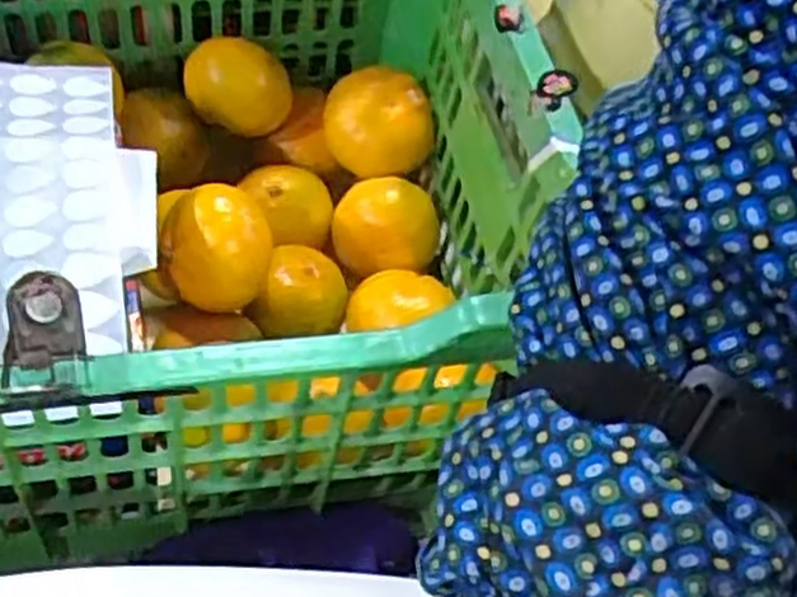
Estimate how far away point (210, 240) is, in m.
0.495
